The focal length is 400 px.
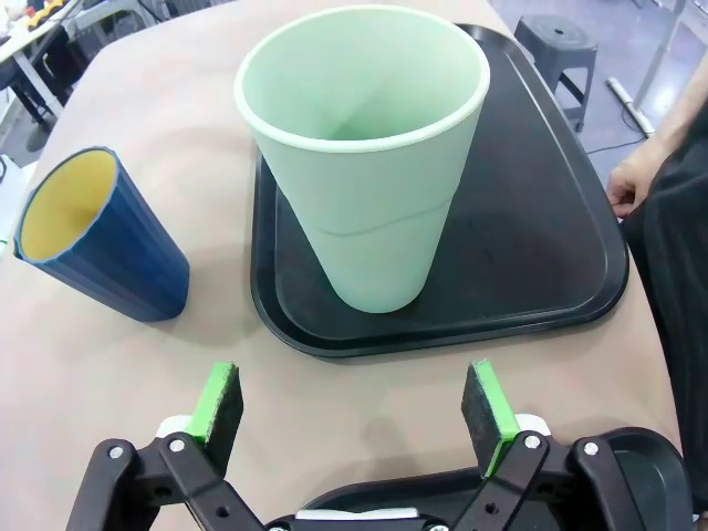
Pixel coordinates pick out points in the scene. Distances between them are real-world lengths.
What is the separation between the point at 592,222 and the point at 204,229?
0.30 meters

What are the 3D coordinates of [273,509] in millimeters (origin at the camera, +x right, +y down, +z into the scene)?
(-49, 140, 207)

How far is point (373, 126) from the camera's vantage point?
0.638 ft

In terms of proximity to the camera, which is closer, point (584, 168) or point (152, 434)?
point (152, 434)

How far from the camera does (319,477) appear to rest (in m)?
0.21

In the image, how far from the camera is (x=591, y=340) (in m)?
0.23

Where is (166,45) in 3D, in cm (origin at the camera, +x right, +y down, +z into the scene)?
(-26.5, -32.1, 45.2)

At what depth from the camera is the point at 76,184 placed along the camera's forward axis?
20.5 centimetres

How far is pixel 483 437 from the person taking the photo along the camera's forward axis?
0.11 meters

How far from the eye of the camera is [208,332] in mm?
262

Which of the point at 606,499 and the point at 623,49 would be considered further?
the point at 623,49

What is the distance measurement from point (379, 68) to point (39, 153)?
2.66 meters

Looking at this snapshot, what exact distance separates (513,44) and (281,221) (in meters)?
0.31

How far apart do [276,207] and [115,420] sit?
0.658ft

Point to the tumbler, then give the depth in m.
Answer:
(371,189), 0.124 m

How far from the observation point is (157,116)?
1.230ft

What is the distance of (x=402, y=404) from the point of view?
0.754 ft

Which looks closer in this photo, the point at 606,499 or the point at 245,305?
the point at 606,499
